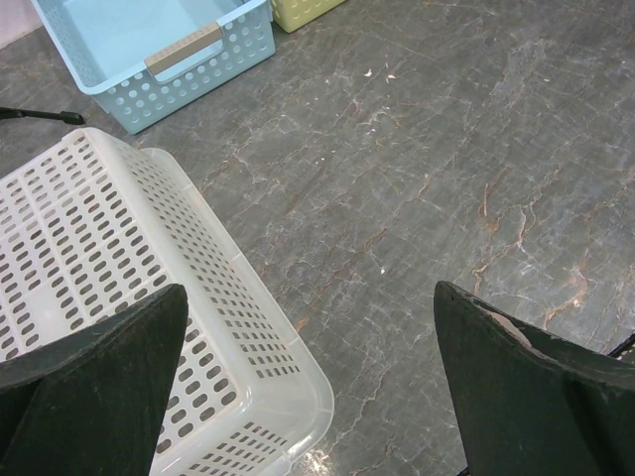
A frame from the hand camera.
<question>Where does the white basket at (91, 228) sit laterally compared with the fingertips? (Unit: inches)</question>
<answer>6.4 in to the left</answer>
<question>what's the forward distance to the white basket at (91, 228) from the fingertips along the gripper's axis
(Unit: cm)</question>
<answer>12.9 cm</answer>
